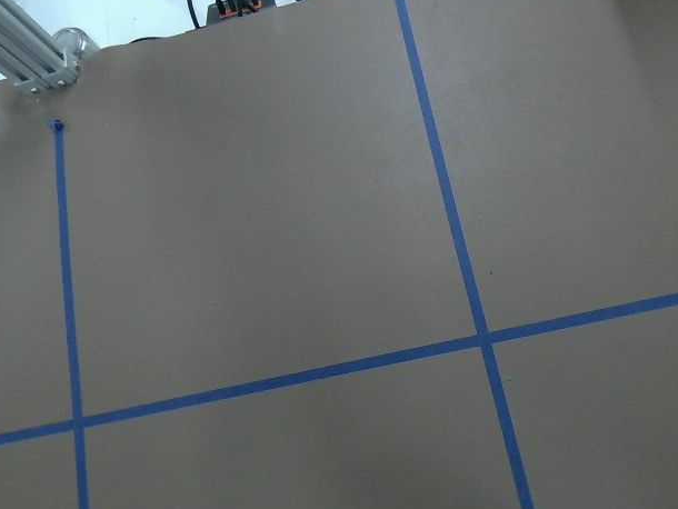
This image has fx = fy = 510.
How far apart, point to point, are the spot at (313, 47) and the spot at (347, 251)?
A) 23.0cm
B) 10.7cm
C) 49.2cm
A
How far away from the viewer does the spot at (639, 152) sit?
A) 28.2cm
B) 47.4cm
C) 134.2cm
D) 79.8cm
B
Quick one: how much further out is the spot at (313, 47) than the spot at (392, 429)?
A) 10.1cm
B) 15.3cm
A
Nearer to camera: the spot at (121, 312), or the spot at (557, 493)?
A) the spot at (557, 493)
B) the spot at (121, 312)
A
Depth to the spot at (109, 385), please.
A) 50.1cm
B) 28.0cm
A
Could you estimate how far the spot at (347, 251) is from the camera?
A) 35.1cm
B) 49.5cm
B
